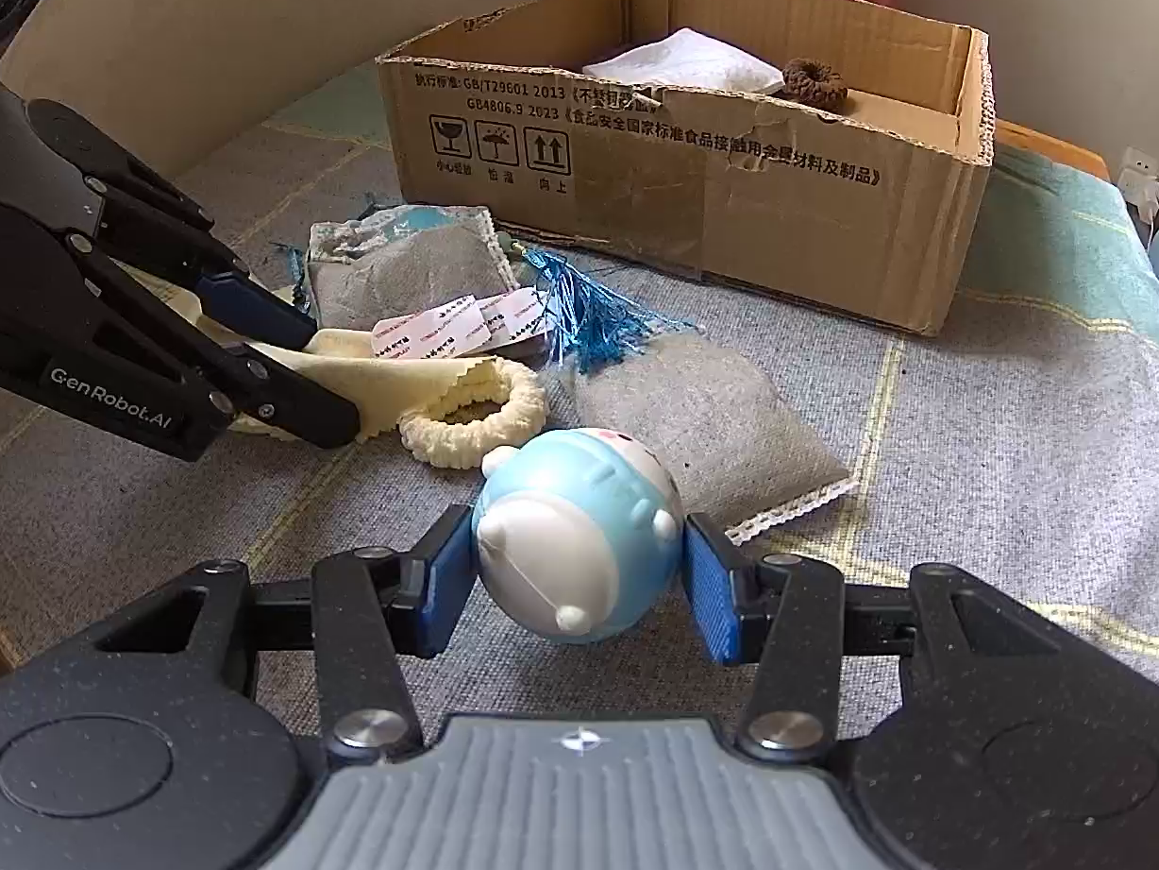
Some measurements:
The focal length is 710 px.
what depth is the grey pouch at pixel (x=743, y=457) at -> 193mm
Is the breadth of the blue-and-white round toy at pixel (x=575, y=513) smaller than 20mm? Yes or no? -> no
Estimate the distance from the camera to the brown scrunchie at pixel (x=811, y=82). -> 367mm
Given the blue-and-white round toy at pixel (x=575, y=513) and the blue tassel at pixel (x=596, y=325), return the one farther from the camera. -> the blue tassel
